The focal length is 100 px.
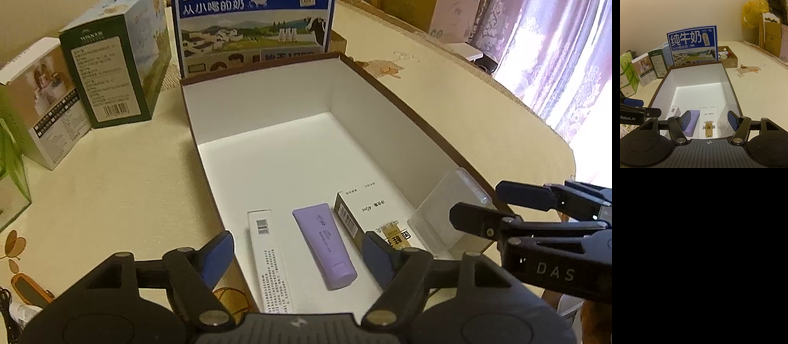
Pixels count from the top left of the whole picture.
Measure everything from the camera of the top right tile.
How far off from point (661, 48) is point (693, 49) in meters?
0.22

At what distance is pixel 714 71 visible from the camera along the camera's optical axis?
45.3cm

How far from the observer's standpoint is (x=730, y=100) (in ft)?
1.00

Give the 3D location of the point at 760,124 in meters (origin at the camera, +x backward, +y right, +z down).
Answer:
(-0.075, 0.054, 0.038)

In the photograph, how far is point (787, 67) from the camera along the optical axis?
55.8cm

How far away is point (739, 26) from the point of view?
109.4 centimetres

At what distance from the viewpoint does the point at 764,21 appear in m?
0.75

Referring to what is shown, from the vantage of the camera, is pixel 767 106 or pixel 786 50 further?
pixel 786 50

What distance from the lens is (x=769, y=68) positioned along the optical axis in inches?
21.99

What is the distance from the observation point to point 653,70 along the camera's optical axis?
0.59 metres

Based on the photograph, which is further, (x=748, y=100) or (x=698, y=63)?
(x=698, y=63)

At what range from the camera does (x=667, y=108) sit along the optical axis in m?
0.36

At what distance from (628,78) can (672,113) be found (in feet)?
1.37

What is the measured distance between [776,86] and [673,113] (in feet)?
1.66

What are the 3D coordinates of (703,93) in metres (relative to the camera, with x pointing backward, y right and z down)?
(-0.438, -0.003, 0.043)

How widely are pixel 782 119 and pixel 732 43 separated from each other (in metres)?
1.06

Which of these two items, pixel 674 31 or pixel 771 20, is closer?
pixel 674 31
